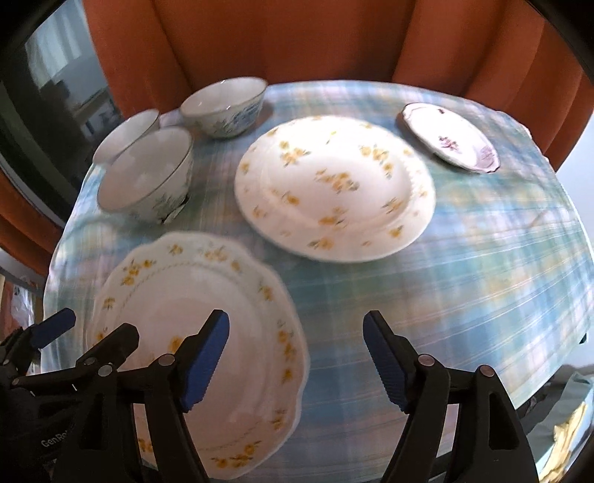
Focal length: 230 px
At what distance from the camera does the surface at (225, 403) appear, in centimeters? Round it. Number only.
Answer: 15
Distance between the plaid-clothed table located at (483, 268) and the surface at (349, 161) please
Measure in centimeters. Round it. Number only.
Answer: 20
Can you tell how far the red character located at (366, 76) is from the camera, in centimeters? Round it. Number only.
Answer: not in view
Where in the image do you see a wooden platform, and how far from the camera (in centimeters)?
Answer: not found
